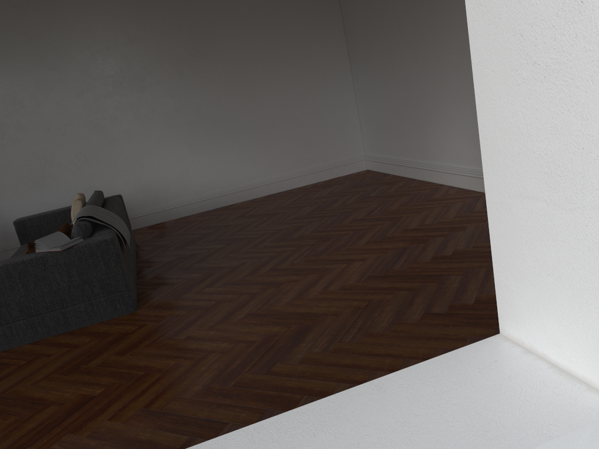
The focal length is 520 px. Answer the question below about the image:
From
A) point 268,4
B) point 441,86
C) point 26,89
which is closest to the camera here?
point 441,86

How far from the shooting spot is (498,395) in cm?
88

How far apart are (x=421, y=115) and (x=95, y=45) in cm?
436

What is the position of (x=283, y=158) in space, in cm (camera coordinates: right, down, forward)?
(-25, -119, 793)

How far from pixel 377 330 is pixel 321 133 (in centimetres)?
542

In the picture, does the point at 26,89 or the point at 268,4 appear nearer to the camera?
the point at 26,89

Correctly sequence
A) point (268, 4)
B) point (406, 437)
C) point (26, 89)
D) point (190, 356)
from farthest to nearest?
point (268, 4) → point (26, 89) → point (190, 356) → point (406, 437)

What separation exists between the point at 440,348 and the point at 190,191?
219 inches

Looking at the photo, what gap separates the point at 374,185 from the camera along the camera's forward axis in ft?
23.1

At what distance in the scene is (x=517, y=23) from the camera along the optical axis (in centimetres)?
80

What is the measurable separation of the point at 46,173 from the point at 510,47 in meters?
7.24

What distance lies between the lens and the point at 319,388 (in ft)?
8.53

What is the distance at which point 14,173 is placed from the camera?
6.88 metres

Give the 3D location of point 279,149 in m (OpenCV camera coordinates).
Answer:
(-0.31, -1.32, 7.89)

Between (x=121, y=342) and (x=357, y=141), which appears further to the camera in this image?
(x=357, y=141)

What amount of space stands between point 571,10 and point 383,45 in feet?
21.5

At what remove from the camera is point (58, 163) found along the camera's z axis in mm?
7017

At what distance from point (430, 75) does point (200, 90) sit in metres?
3.23

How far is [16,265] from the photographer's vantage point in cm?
386

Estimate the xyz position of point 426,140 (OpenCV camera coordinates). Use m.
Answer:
(1.57, -1.19, 6.44)

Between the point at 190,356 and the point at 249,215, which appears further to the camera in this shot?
the point at 249,215

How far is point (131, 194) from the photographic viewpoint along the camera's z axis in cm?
738

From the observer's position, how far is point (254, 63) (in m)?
7.52
